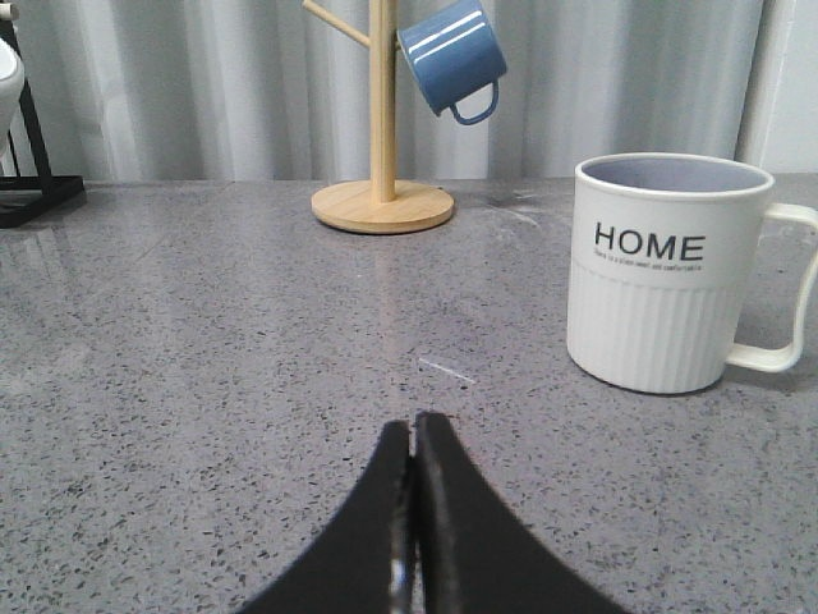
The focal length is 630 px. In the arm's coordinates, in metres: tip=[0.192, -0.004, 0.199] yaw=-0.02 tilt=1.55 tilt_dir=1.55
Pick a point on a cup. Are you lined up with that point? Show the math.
Cup: at (665, 271)
Spot straight below the gripper: below the image
Error right in the image: about 0.106 m
Error up in the image: about 0.158 m
Image right, in the arm's axes = (cos(yaw), sin(yaw)) = (cos(-0.02), sin(-0.02)) = (1.000, -0.020)
Image up, in the arm's axes = (-sin(yaw), cos(yaw)) = (0.020, 1.000)
Move = error right * image right + error up * image up = 0.106 * (1.000, -0.020) + 0.158 * (0.020, 1.000) = (0.109, 0.156) m
New position = tip + move = (0.192, -0.004) + (0.109, 0.156) = (0.301, 0.152) m
Length of the move = sqrt(0.109^2 + 0.156^2) = 0.190 m
Lined up (within 0.02 m)? 0.190 >= 0.02, so no
